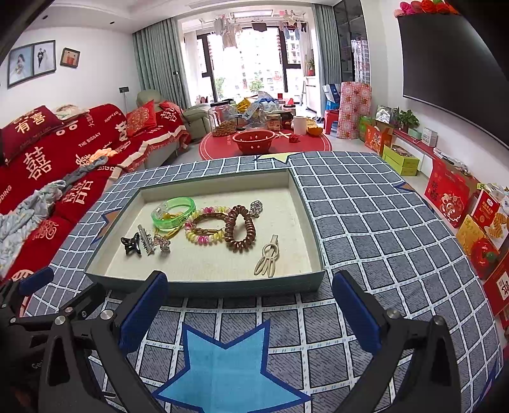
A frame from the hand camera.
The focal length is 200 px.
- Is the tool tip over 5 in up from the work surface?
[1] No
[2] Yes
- 1
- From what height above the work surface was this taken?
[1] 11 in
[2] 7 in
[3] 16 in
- 2
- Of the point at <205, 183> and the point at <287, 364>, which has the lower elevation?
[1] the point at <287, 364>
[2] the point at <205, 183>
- 1
